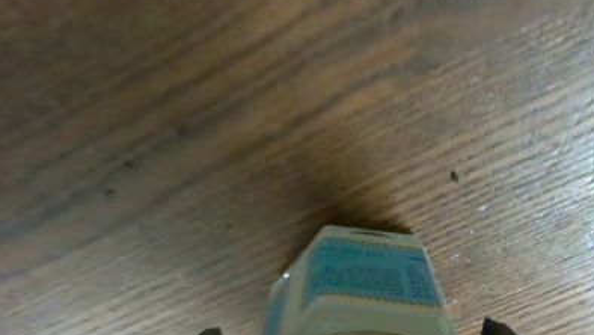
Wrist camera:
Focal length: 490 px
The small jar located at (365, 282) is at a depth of 9cm.
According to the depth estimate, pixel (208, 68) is 11cm from the camera.
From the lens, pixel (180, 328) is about 13cm away.
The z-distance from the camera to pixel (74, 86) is 11cm.
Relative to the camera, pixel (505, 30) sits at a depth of 10cm.
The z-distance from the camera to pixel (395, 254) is 10cm.
